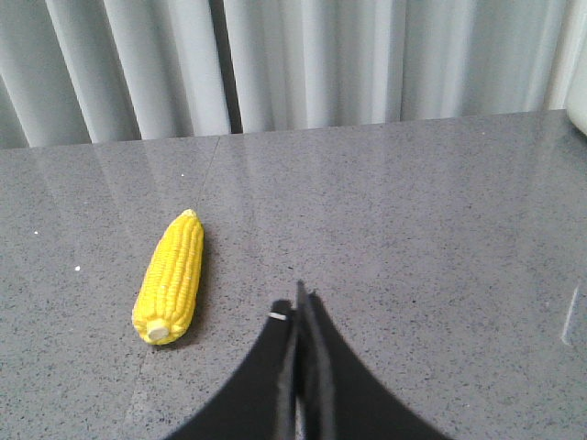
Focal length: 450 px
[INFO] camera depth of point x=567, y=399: 32.3 centimeters
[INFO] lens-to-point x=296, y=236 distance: 51.2 centimeters
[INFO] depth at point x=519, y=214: 51.4 centimeters
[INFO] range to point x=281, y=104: 77.4 centimeters
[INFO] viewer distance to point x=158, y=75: 74.3 centimeters
